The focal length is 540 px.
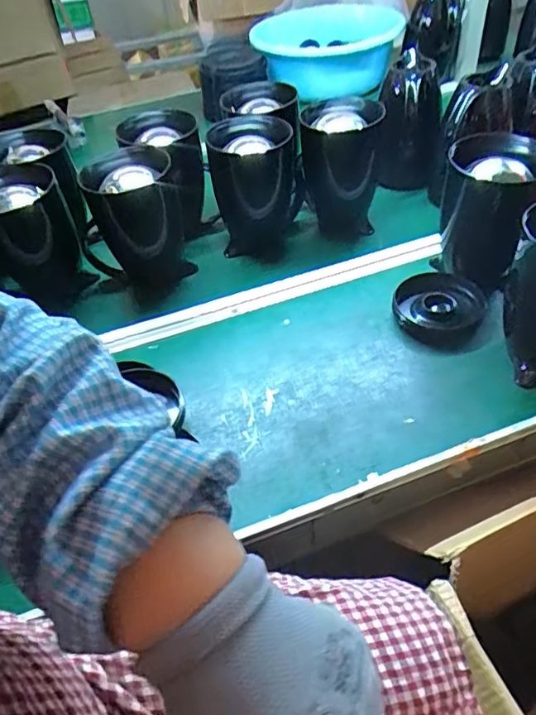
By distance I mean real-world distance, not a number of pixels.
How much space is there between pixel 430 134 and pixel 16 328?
0.957m

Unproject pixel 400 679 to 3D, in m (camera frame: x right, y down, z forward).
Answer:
(0.093, 0.226, 0.376)

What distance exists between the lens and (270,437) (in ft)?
2.101

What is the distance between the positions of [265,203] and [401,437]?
1.486 ft

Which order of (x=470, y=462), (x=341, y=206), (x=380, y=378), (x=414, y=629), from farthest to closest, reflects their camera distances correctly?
(x=341, y=206) > (x=380, y=378) > (x=470, y=462) > (x=414, y=629)

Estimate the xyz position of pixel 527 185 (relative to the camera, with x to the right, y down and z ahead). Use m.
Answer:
(0.326, -0.216, 0.673)

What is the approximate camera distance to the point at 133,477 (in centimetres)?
21.4

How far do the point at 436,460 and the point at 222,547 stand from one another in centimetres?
43.3

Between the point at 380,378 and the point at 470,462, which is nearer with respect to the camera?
the point at 470,462

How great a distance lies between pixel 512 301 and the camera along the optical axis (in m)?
0.660

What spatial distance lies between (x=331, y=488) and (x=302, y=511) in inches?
1.71

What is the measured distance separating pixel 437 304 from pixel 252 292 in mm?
273

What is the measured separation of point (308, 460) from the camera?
0.619 meters

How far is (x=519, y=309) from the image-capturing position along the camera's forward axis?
0.656m

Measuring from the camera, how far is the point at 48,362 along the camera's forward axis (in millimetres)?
241

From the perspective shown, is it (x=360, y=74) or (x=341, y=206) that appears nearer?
(x=341, y=206)

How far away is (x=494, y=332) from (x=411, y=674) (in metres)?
0.471

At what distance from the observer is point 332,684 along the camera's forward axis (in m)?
0.208

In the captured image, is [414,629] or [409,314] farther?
[409,314]

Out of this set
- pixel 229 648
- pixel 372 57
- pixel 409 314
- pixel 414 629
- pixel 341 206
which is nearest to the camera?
pixel 229 648

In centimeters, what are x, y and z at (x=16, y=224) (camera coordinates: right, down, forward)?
(-35.7, -18.9, 76.3)

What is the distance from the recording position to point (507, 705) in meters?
0.460

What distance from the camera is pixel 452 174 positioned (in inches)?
28.34
